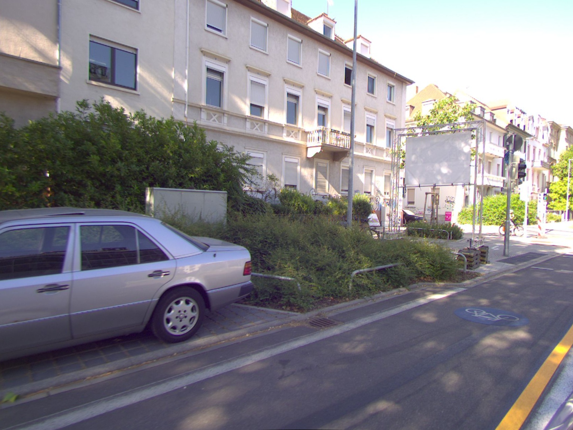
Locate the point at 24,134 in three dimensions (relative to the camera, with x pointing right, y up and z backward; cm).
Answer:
(-670, 198, -944)

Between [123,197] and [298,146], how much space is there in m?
12.5

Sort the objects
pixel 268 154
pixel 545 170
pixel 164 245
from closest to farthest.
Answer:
pixel 164 245 → pixel 268 154 → pixel 545 170

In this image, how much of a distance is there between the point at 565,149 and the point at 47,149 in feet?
240

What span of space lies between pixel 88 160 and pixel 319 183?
14.7 metres

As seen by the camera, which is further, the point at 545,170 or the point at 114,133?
the point at 545,170

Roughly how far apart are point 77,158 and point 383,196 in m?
21.6

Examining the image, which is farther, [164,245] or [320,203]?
[320,203]

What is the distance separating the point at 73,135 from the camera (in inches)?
398

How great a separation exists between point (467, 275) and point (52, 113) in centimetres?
1195

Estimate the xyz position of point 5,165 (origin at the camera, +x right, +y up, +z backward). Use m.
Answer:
(-7.05, 1.20, -9.30)

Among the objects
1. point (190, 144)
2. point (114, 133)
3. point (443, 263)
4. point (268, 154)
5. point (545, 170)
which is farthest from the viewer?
point (545, 170)

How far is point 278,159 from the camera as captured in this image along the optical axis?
20.2m

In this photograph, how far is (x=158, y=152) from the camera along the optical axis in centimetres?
1142

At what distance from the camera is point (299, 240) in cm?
807

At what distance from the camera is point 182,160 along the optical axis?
38.4ft

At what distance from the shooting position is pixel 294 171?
21.0 m

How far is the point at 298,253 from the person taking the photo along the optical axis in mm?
7110

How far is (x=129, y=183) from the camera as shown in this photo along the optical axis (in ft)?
34.8

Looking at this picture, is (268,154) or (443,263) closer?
(443,263)

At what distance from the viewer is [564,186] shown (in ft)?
176

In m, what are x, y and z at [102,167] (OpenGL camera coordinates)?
(-5.01, 1.24, -9.98)

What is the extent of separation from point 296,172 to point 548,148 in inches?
2275
